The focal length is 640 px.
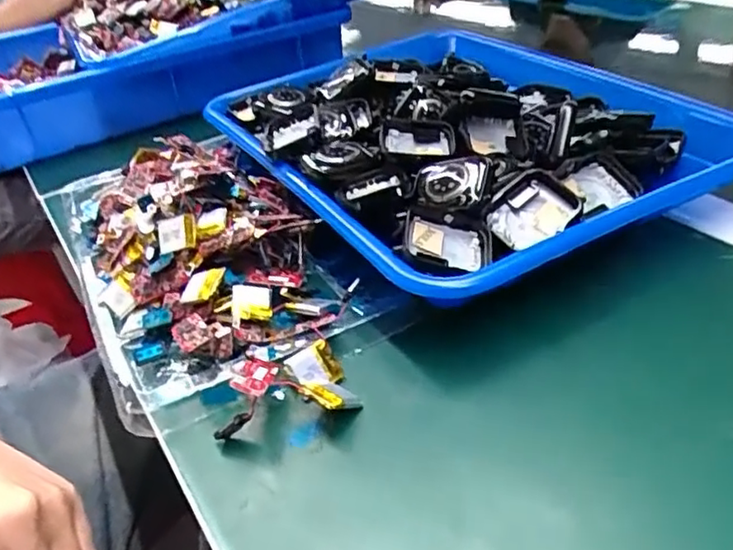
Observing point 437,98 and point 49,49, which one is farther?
point 49,49

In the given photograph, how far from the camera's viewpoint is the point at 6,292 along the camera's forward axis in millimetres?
1190

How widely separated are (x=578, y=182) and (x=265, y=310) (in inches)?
6.95

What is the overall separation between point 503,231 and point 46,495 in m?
0.252

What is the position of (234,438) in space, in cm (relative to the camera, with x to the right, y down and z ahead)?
(-5.5, 6.8, 26.7)

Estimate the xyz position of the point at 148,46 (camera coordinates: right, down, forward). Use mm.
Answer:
(-204, -214, 598)

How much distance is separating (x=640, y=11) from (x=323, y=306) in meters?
1.171

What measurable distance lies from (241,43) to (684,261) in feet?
1.483

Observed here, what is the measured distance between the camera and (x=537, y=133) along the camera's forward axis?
0.403 metres

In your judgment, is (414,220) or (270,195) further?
(270,195)

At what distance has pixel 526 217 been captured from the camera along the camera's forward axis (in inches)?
12.57

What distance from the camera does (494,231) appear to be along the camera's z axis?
1.059 feet

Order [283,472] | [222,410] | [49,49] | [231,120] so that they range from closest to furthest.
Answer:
[222,410] → [283,472] → [231,120] → [49,49]

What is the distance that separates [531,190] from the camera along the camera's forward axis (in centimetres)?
32.4

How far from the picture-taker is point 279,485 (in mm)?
356

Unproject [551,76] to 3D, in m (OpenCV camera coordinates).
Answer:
(0.156, -0.167, 0.538)

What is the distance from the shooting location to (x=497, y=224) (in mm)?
323

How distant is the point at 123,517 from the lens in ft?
1.607

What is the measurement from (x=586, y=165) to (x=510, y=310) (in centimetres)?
9.7

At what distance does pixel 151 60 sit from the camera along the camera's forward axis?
58.7 centimetres

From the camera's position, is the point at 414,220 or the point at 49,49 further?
the point at 49,49

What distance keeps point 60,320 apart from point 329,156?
39.43 inches

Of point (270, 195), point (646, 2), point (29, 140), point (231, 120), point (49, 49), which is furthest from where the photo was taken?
point (646, 2)
